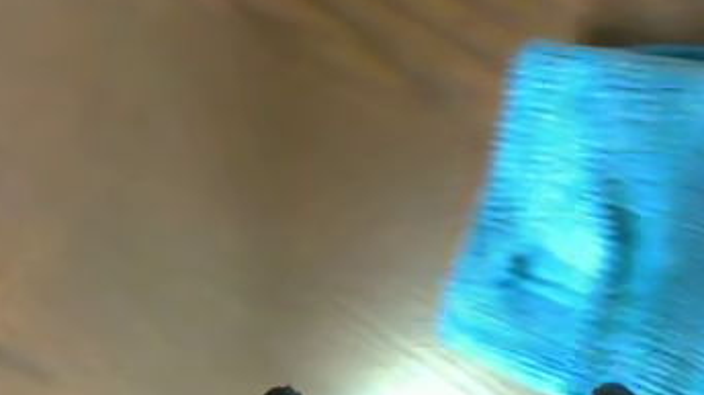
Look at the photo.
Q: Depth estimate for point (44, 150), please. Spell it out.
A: thirty-three centimetres
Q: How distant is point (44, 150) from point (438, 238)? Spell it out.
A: twenty centimetres
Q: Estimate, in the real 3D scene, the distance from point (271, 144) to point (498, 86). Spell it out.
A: nine centimetres
